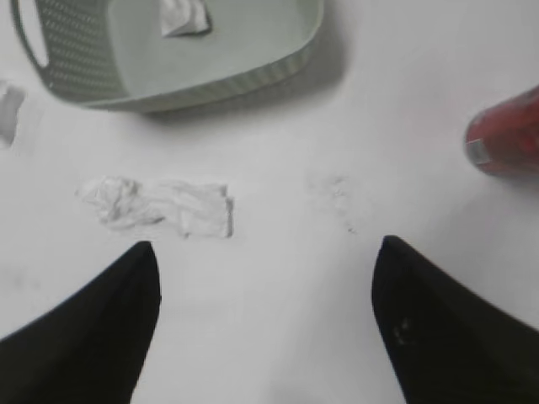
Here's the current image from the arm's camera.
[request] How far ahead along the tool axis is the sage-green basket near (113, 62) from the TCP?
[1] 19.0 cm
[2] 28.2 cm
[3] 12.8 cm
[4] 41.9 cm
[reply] 2
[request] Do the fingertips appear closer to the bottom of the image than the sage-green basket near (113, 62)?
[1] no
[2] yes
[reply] 2
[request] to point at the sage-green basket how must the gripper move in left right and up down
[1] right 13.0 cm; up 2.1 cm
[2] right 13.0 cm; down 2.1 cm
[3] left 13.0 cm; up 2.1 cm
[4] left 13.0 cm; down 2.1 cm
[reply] 3
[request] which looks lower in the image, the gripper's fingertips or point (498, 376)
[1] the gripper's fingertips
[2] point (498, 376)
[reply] 2
